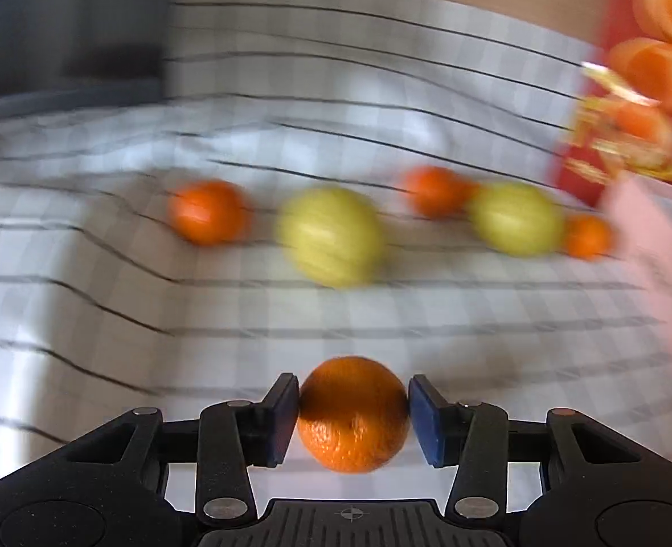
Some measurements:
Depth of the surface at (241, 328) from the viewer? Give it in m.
It's 0.234 metres away.

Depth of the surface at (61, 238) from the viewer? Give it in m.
It's 0.204 metres away.

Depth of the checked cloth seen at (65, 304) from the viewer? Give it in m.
It's 0.188 metres away.

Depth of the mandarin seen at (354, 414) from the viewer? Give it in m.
It's 0.120 metres away.

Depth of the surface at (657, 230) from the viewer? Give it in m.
It's 0.281 metres away.

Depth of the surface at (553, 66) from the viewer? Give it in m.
It's 0.372 metres away.

